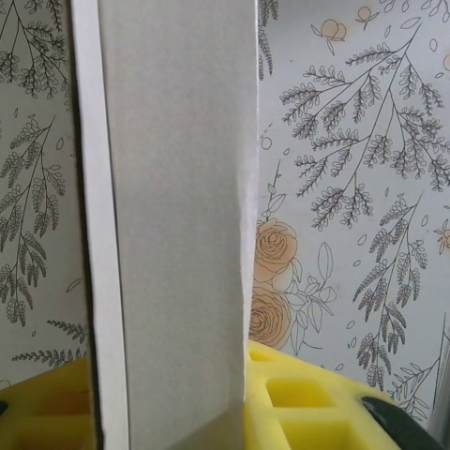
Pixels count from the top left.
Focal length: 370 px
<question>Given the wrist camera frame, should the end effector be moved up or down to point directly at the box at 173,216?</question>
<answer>Up.</answer>
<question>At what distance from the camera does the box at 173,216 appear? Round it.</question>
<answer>6 cm.</answer>
